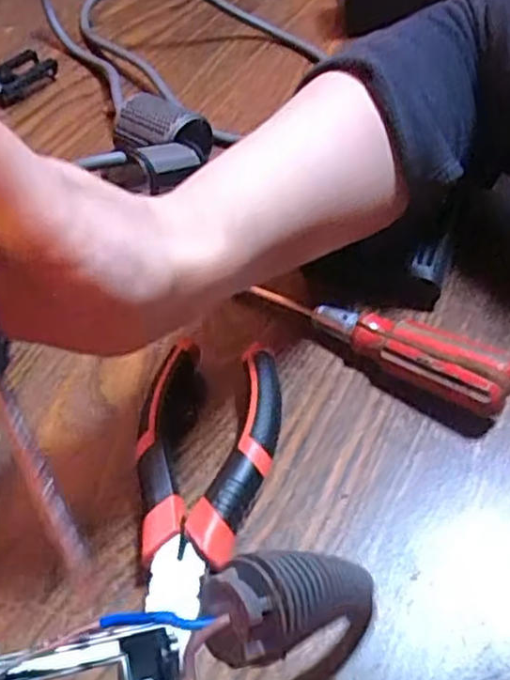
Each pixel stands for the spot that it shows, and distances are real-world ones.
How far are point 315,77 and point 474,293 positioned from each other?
0.122m

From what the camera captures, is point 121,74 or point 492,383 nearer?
point 492,383

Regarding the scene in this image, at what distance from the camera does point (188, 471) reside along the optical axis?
0.276 metres

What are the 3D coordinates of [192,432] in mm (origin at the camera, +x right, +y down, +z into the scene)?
(-26, 37, 286)

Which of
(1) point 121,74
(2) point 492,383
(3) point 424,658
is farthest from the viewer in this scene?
(1) point 121,74

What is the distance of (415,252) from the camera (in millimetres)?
341

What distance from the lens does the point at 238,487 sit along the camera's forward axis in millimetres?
252

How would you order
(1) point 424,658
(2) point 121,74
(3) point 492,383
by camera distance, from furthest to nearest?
(2) point 121,74 > (3) point 492,383 > (1) point 424,658

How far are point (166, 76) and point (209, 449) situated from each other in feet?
0.957

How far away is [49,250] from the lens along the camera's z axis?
0.543ft

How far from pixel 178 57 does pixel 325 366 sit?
0.286 metres

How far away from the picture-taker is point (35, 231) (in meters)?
0.162

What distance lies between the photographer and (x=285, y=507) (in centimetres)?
26.4

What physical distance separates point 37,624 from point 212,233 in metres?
0.144

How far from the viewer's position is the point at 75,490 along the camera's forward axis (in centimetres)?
27.8

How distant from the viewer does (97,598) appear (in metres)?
0.246

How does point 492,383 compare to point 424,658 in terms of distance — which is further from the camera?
point 492,383

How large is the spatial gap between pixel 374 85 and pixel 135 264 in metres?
0.144

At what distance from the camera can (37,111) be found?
44.7 cm

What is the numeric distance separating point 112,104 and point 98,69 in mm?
40

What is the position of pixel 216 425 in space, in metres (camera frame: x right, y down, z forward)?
(-0.016, 0.034, 0.288)

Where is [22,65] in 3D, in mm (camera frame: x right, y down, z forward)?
(-159, -188, 467)
